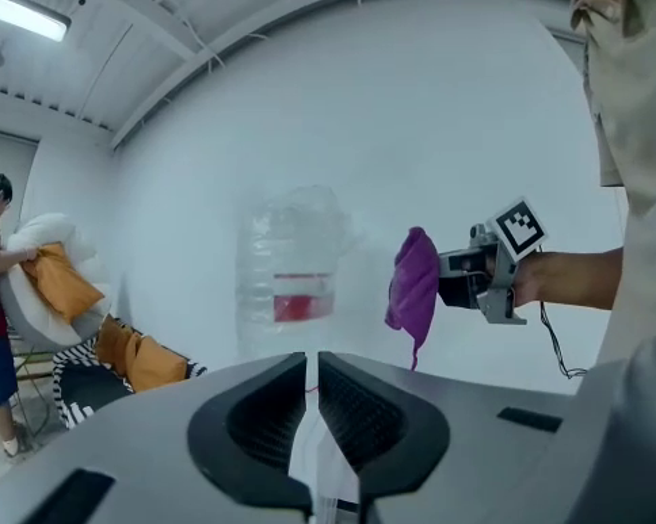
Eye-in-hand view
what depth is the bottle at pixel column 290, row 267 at 41.8 centimeters
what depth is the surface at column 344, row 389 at 8.4 centimeters
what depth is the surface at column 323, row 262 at 47.2 centimeters
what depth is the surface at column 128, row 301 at 126.0 centimeters
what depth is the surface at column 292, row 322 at 41.0 centimeters
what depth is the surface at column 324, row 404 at 10.0 centimeters
